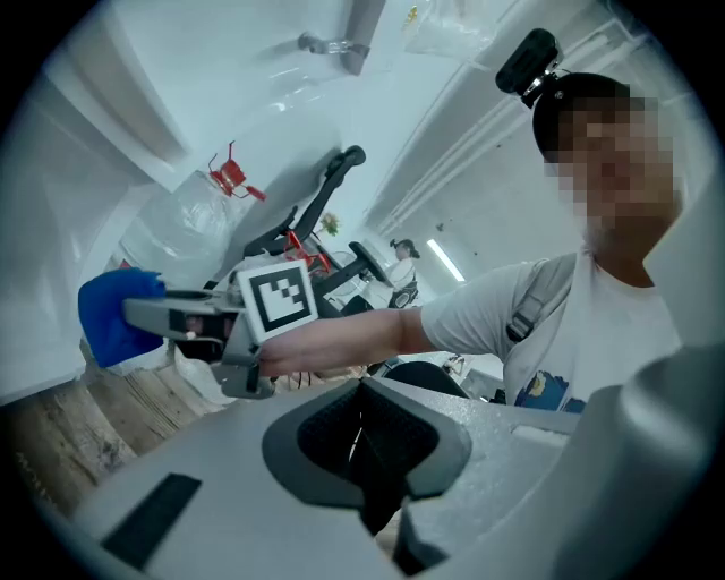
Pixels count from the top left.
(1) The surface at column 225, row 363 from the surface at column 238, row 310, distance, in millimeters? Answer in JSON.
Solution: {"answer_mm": 58}
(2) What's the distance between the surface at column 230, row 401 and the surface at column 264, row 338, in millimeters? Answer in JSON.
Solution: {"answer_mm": 493}
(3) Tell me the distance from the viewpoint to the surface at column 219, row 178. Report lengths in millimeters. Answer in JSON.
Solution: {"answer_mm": 256}
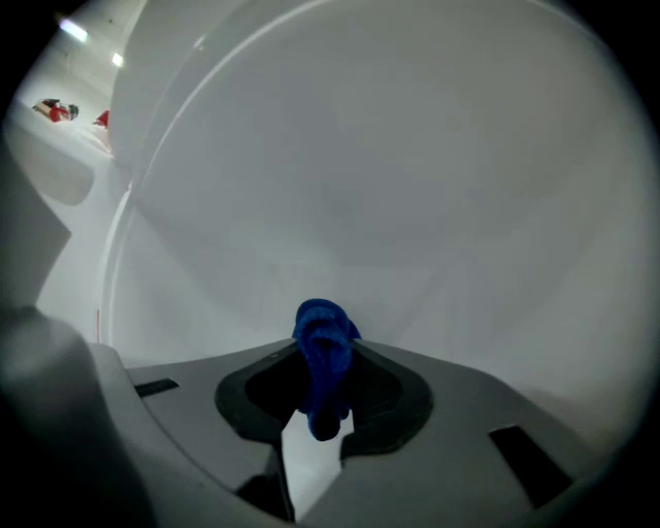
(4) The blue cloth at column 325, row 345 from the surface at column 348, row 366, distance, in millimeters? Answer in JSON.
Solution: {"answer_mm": 20}
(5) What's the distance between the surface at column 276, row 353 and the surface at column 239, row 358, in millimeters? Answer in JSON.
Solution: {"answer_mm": 20}
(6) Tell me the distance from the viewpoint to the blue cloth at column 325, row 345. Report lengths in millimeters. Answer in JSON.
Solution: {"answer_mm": 95}
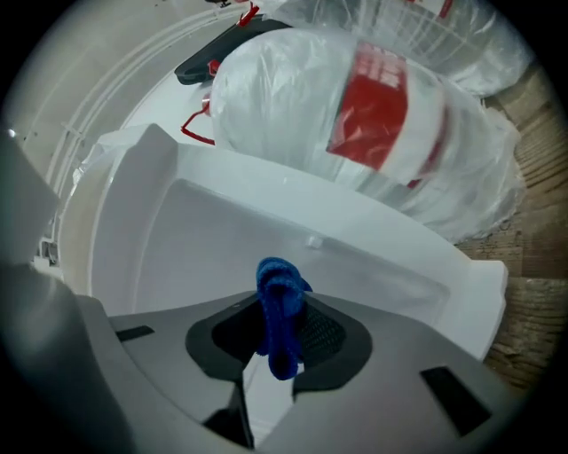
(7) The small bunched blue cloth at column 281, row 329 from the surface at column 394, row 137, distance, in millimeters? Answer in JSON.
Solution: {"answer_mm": 186}
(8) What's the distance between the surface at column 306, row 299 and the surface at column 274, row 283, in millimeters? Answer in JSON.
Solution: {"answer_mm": 26}
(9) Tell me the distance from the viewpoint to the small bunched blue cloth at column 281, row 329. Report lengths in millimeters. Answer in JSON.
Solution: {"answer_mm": 84}
